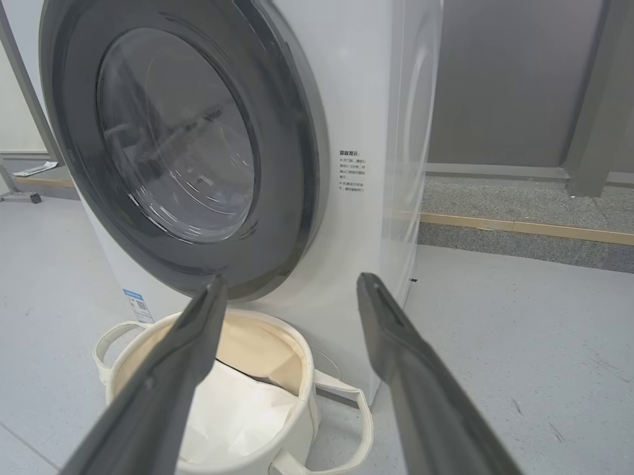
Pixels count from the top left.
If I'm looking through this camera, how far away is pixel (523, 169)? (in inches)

About 45.9 in

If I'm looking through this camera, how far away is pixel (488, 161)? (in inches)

About 47.1 in

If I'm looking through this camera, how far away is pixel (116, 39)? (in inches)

About 16.3 in

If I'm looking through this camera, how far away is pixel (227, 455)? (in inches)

About 18.9 in

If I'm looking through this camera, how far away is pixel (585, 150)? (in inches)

About 39.2 in

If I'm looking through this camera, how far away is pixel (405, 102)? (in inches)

About 16.1 in

